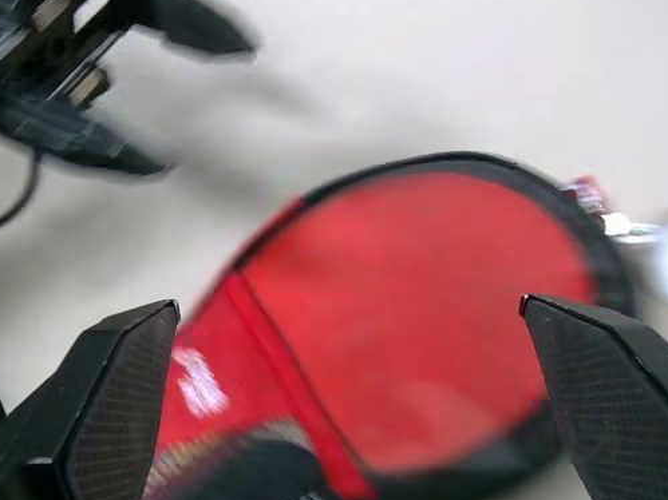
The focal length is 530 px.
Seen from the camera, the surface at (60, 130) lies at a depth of 7 in.
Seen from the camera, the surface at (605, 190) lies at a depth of 11 in.
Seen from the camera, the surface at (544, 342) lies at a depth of 4 in.
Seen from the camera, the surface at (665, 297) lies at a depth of 10 in.
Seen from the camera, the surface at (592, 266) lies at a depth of 9 in.
